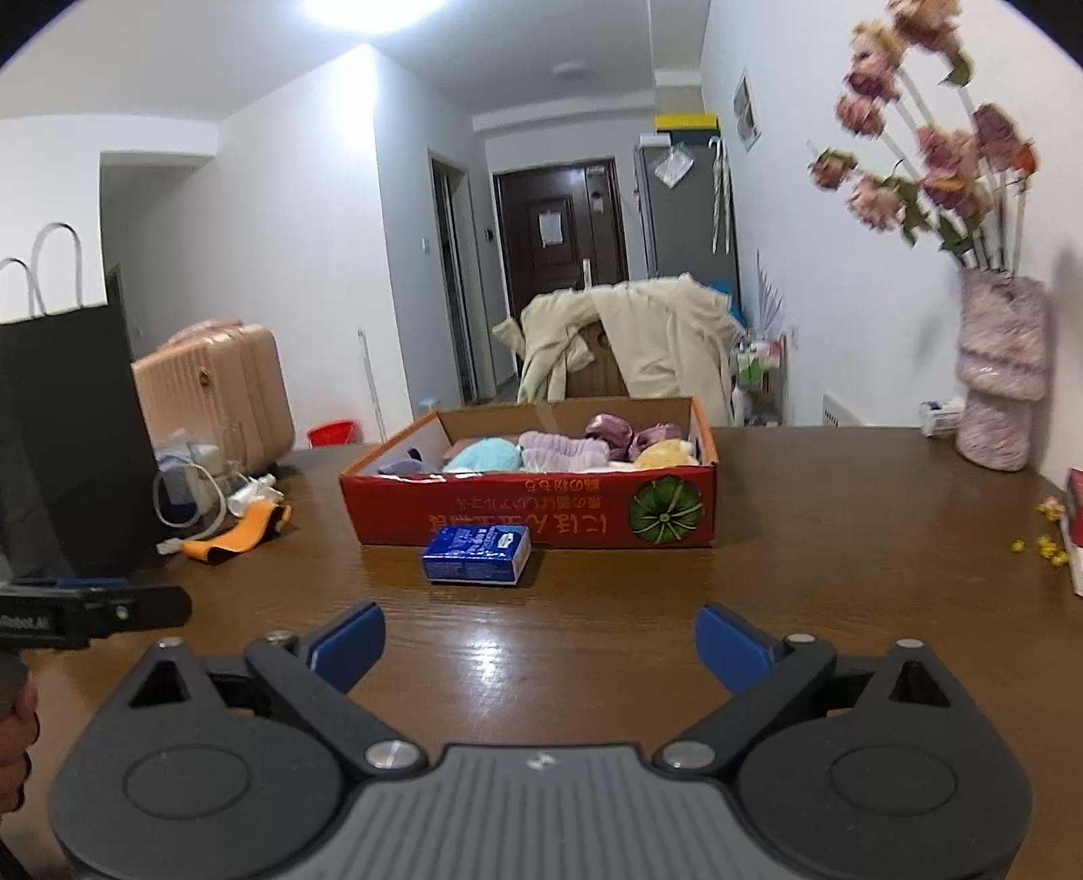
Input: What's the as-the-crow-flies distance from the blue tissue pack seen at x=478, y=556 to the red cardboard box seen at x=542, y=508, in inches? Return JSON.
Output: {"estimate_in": 2.6}
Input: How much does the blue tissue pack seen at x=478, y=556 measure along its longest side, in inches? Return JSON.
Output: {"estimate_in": 3.3}
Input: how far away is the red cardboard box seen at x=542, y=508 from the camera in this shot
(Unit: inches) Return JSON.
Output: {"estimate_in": 15.7}
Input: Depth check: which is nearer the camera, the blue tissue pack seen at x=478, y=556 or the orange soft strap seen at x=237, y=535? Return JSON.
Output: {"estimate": "blue tissue pack"}
